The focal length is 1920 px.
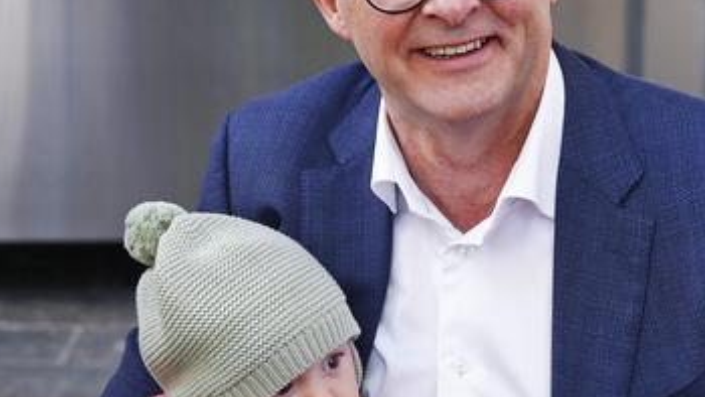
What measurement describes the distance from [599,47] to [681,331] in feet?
10.0

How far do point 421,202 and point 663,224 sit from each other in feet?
1.00

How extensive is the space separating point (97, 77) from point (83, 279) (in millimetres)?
746

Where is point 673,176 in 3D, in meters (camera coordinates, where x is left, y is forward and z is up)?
(-0.36, 2.16, 0.03)

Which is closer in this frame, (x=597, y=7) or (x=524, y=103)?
(x=524, y=103)

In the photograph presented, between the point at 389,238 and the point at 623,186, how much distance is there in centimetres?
30

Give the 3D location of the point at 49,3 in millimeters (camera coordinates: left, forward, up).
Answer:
(799, 5087, 515)

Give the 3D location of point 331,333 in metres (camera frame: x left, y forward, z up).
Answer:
(0.02, 2.14, -0.15)

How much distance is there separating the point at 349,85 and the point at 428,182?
238 mm

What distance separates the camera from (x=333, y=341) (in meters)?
2.14

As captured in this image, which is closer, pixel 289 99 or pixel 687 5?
pixel 289 99

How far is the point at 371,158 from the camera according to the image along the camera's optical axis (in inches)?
92.4

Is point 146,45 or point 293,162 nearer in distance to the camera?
point 293,162

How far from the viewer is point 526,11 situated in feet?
7.00

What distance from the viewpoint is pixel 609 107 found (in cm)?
225

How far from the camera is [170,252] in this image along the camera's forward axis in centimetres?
218

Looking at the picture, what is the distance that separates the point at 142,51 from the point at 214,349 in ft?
10.1

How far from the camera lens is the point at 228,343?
2.12m

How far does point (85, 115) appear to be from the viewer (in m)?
5.19

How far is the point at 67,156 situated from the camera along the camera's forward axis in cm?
523

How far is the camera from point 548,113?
7.39 ft
